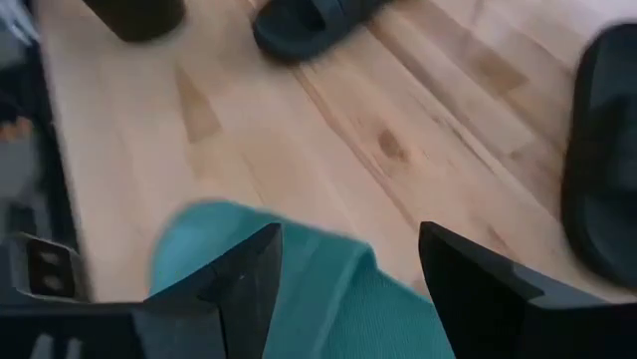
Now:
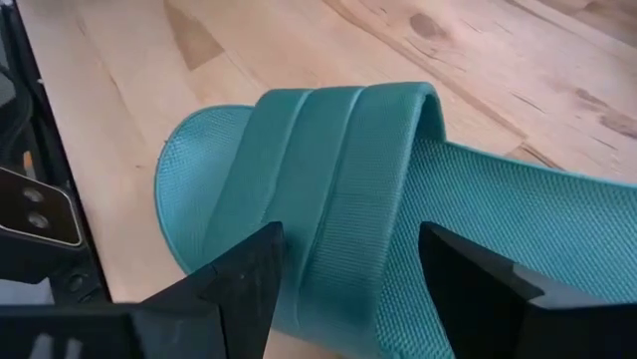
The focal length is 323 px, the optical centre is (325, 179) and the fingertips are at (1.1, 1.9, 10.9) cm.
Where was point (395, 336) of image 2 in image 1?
out of view
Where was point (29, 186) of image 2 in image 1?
[47, 249]
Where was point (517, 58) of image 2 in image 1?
[451, 190]
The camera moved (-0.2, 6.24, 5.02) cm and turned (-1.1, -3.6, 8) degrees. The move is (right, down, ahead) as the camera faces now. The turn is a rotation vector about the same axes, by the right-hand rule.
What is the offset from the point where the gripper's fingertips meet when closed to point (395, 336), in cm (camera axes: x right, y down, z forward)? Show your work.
Same point in image 1: out of view, so can't triangulate
Depth by eye ≈ 11.2 cm
Right of the camera = (x - centre x) * depth / focal length = (395 - 325) * 11.2 / 323 = 2.4 cm
Down from the camera = (y - centre y) * depth / focal length = (336 - 179) * 11.2 / 323 = 5.4 cm
From the fingertips = (right, down, depth) - fingertips = (2.4, 5.4, 11.2) - (1.1, 1.9, 10.9) = (1.3, 3.5, 0.3) cm
If I closed now, would that point be between the fingertips? no
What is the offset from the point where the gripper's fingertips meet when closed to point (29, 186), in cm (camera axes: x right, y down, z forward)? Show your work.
Same point in image 1: (47, 249)
Lens distortion: small
With the camera's turn undone = (47, 249) rotated by (1.1, 3.6, -8) degrees = (93, 274)
Shift in y = 274 - 186 = 88 px
Pixels from centre = 274 - 179 = 95 px
Depth = (focal length * move down - pixels from centre * move ahead) / shift = (323 * 6.24 - 95 * 5.02) / 88 = (2015.52 - 476.9) / 88 = 1538.62 / 88 = 17.5 cm
Right of the camera ≈ -16.3 cm
Down from the camera ≈ 0.4 cm
From the fingertips = (right, down, depth) - fingertips = (-16.3, 0.4, 17.5) - (1.1, 1.9, 10.9) = (-17.4, -1.5, 6.6) cm
If I closed now, would that point be between the fingertips? no
